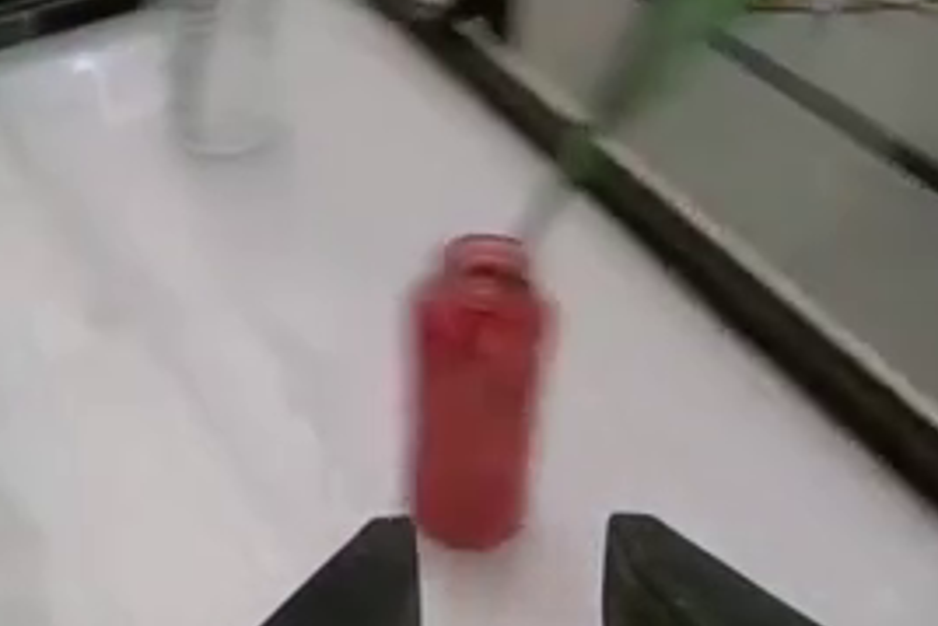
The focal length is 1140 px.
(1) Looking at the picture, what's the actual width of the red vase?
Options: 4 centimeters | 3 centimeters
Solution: 4 centimeters
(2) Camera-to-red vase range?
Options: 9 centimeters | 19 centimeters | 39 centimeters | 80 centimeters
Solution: 39 centimeters
